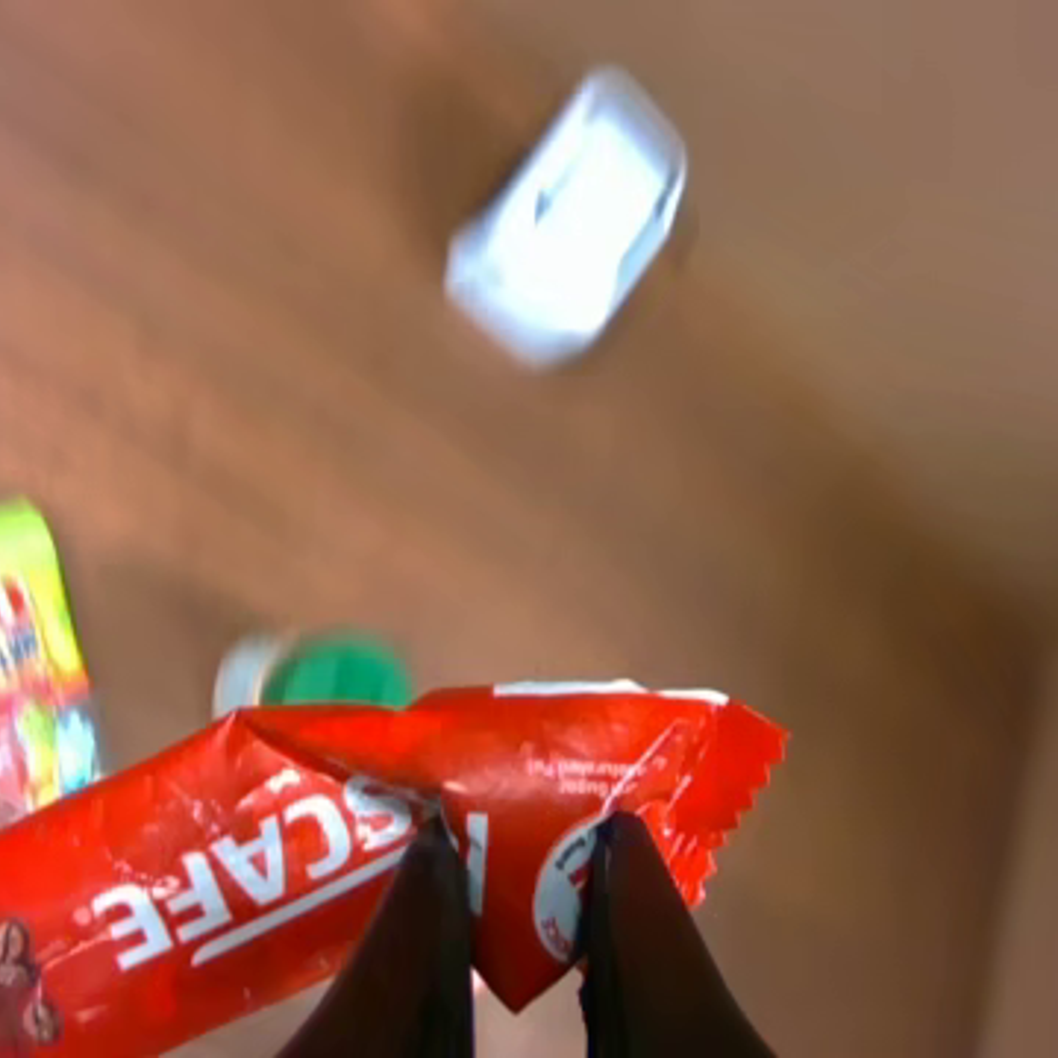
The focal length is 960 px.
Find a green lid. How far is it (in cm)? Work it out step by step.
Position in the image: (336, 665)
Edge pixels: (275, 669), (404, 672)
Apparent size = sqrt((404 - 275)**2 + (672 - 669)**2) = 129 px
Actual size ~ 5.7 cm
Depth = focal length * actual size / apparent size = 960 * 5.7 / 129 = 42.4 cm
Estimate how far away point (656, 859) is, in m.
0.081
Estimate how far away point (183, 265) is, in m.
0.470
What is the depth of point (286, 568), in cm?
49.1
